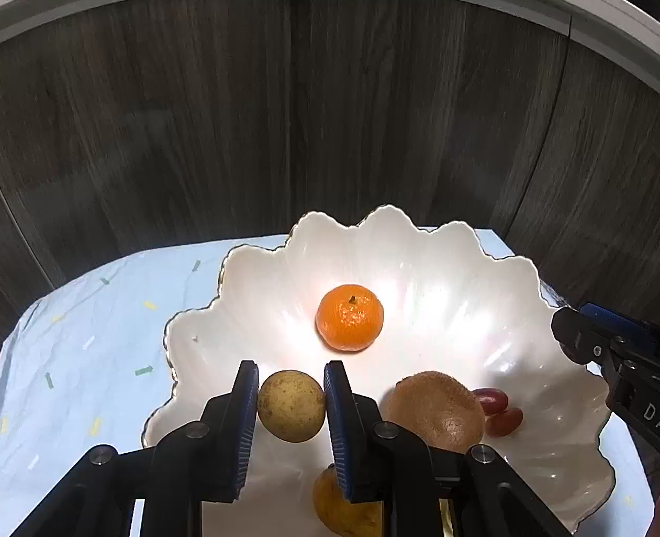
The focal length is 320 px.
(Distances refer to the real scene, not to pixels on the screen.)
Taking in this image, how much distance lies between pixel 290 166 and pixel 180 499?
1.886 ft

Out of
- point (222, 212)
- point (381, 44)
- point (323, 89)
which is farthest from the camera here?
point (222, 212)

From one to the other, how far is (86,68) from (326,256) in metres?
0.315

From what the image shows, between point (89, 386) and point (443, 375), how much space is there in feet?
0.804

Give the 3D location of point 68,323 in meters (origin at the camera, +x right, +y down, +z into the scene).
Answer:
(-0.229, 0.046, 0.211)

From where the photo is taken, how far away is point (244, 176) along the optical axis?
0.491m

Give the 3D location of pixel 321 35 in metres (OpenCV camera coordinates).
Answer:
(-0.001, -0.334, 0.374)

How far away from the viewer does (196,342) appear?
16.5cm

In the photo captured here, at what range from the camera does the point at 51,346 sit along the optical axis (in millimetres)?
191

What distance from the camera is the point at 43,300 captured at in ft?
0.738

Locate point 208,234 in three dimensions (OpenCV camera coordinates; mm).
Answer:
(-194, -57, 489)

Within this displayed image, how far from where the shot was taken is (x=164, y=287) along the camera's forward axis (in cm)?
25.6

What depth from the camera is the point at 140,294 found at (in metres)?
0.249

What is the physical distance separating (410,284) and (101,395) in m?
0.252

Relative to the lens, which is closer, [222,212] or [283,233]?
[222,212]

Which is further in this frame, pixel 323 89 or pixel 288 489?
pixel 323 89

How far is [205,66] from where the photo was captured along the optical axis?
13.02 inches

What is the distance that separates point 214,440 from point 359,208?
0.481 metres

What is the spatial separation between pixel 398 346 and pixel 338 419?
0.162 meters

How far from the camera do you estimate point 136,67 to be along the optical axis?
25.9cm

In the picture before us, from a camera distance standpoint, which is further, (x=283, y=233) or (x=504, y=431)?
(x=283, y=233)

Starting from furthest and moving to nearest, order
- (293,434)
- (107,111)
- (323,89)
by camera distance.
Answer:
(323,89), (107,111), (293,434)

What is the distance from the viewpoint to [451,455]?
0.224 ft
